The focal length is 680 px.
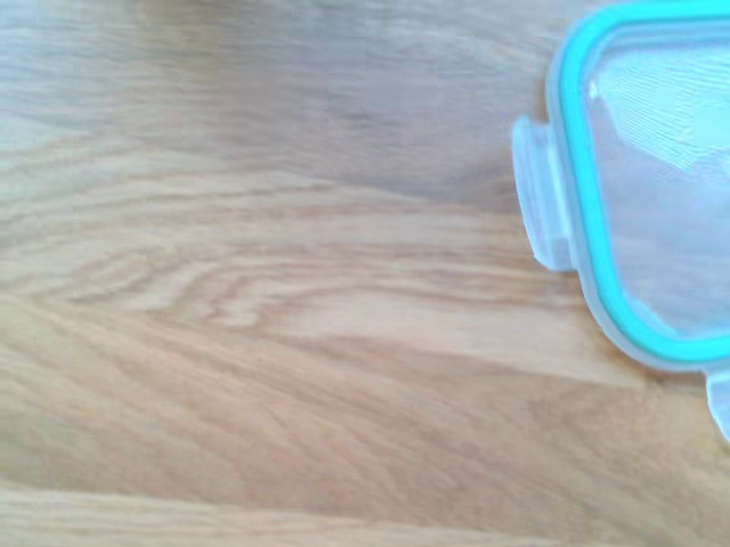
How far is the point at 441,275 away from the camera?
0.227 m

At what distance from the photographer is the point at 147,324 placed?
20.5 cm

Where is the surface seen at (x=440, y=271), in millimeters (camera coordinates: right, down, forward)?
(22, -2, 228)

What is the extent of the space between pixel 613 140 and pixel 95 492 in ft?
0.673

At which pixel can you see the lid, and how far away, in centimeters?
[650,193], 24.8 centimeters

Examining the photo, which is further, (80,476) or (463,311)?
(463,311)

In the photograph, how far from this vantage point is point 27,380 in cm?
19.6

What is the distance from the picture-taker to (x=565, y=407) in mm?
233

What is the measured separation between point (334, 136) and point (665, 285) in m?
0.128

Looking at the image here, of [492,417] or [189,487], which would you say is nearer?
[189,487]

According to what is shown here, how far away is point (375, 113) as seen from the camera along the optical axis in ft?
0.750

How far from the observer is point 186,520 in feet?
0.662

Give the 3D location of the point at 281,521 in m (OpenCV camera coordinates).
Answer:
(-0.028, 0.074, 0.208)

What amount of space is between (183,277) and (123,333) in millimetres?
24

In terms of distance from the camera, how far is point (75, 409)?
0.198 m

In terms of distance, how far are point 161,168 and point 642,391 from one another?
178 mm

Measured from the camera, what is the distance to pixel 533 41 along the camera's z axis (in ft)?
0.804
